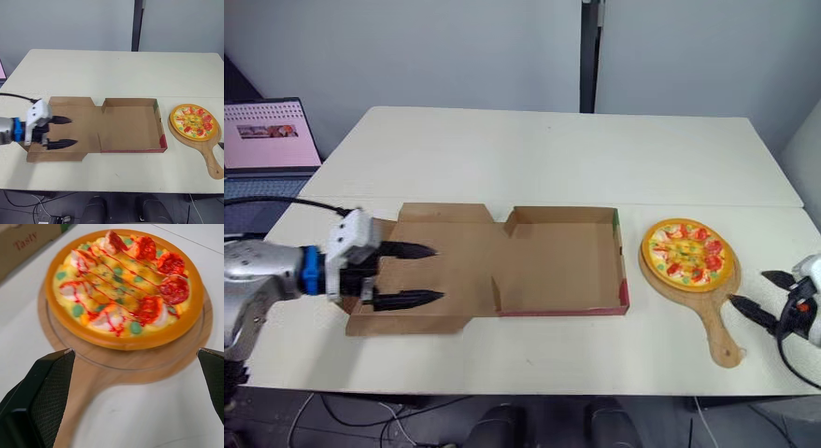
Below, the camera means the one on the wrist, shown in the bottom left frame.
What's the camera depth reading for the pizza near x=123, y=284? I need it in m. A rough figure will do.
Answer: 0.19 meters
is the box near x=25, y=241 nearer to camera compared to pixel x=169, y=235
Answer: yep
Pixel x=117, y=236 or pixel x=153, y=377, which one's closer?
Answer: pixel x=153, y=377
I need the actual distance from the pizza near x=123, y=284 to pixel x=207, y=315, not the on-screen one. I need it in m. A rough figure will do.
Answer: 0.10 meters
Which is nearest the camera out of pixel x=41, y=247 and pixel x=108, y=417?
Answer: pixel x=108, y=417
